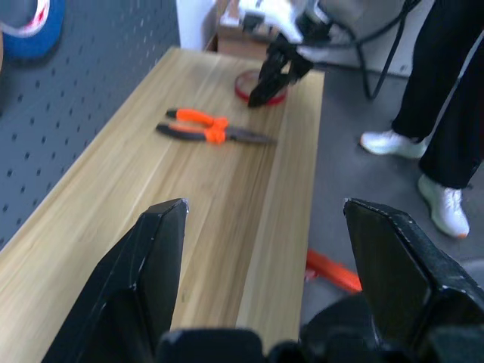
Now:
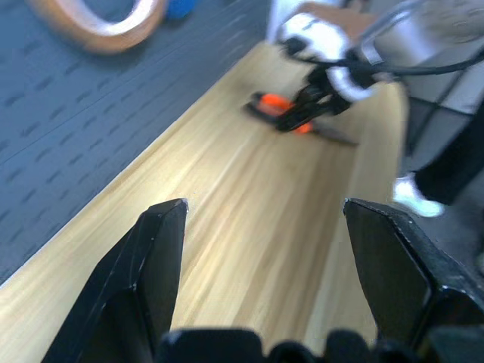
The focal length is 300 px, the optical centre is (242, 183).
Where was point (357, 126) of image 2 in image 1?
[273, 124]
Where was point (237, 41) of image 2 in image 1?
[136, 56]
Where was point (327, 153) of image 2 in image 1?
[244, 161]
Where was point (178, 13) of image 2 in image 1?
[33, 52]
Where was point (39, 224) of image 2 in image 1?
out of view
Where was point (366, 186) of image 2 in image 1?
[285, 189]
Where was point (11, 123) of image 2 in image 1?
out of view
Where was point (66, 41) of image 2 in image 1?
out of view
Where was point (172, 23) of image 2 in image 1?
[35, 62]
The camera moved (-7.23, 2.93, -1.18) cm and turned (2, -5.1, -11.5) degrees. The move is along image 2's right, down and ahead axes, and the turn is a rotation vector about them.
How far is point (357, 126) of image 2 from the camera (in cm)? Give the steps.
Match in image 1: (273, 124)
Lens distortion: small
Corrected for the turn = (273, 124) rotated by (-2, 5.1, 11.5) degrees = (310, 144)
Shift in x = 310 − 357 = -47 px
Pixels from centre = 310 − 242 = 68 px
Depth = (focal length × move right − pixels from centre × move ahead) / shift = (300 × (-7.23) − 68 × (-1.18)) / (-47) = (-2169 − (-80.24)) / (-47) = -2088.76 / (-47) = 44.4 cm
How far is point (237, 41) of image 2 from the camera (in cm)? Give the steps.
Match in image 1: (136, 56)
Lens distortion: small
Corrected for the turn = (136, 56) rotated by (-2, 5.1, 11.5) degrees = (191, 56)
Shift in x = 191 − 237 = -46 px
Pixels from centre = 191 − 242 = -51 px
Depth = (focal length × move right − pixels from centre × move ahead) / shift = (300 × (-7.23) − (-51) × (-1.18)) / (-46) = (-2169 − 60.18) / (-46) = -2229.18 / (-46) = 48.5 cm
